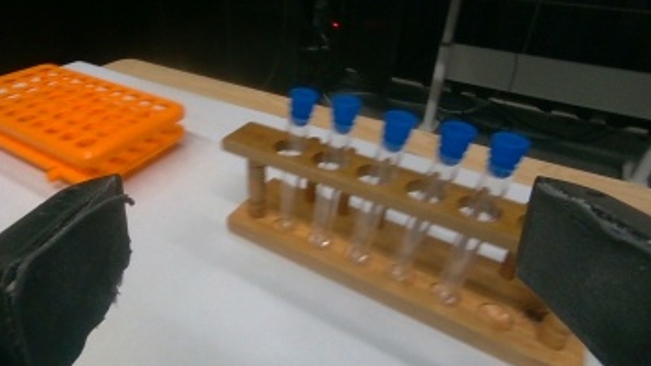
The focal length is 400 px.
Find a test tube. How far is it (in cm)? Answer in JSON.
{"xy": [507, 143], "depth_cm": 19.4}
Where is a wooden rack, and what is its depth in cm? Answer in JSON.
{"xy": [500, 320], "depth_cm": 23.9}
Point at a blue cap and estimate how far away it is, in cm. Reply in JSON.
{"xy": [455, 132], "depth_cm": 20.3}
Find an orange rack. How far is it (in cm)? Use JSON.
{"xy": [84, 126], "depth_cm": 37.2}
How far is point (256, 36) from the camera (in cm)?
159.4
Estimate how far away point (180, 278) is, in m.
0.282
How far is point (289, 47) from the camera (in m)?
1.636
